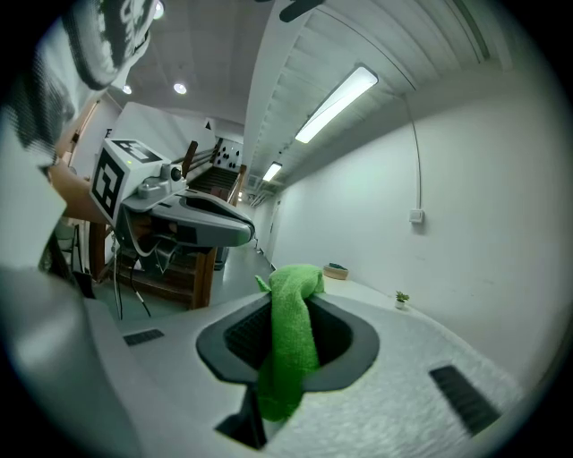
Q1. Find the distance between the surface at x=239, y=155 and the camera. A rough figure will do.
A1. about 611 cm

Q2. how far away is the surface at x=383, y=192 from the camera in this shot
A rough figure will do.
A2. about 100 cm

Q3. Is the cloth at x=291, y=344 located more distant from the camera compared to the surface at x=404, y=220?
A3. no

